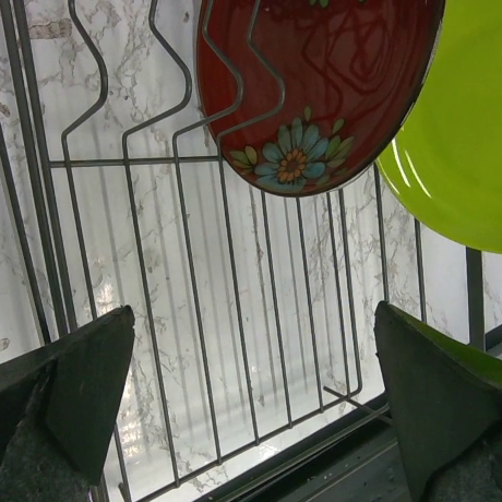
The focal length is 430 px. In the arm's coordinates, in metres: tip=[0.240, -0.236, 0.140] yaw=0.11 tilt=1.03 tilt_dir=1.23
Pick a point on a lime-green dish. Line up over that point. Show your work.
Lime-green dish: pixel (499, 131)
Where the gripper would land: (125, 296)
Gap right in the image ≈ 0.152 m
Gap up in the image ≈ 0.090 m
Image right, in the arm's axes = (cos(yaw), sin(yaw)) = (cos(0.11), sin(0.11)) = (0.994, 0.110)
Image up, in the arm's axes = (-sin(yaw), cos(yaw)) = (-0.110, 0.994)
Move = gap right · image right + gap up · image up = 0.152 · (0.994, 0.110) + 0.090 · (-0.110, 0.994) = (0.141, 0.106) m
New position = tip + move = (0.240, -0.236) + (0.141, 0.106) = (0.381, -0.130) m
Length of the move = √(0.141² + 0.106²) = 0.176 m
Lined up already (within 0.02 m)? 0.176 ≥ 0.02, so no
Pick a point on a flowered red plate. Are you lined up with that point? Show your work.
Flowered red plate: pixel (351, 59)
Where the gripper would land: (125, 296)
Gap right in the image ≈ 0.066 m
Gap up in the image ≈ 0.114 m
Image right, in the arm's axes = (cos(yaw), sin(yaw)) = (cos(0.11), sin(0.11)) = (0.994, 0.110)
Image up, in the arm's axes = (-sin(yaw), cos(yaw)) = (-0.110, 0.994)
Move = gap right · image right + gap up · image up = 0.066 · (0.994, 0.110) + 0.114 · (-0.110, 0.994) = (0.053, 0.121) m
New position = tip + move = (0.240, -0.236) + (0.053, 0.121) = (0.293, -0.115) m
Length of the move = √(0.053² + 0.121²) = 0.132 m
Lined up (within 0.02 m)? 0.132 ≥ 0.02, so no
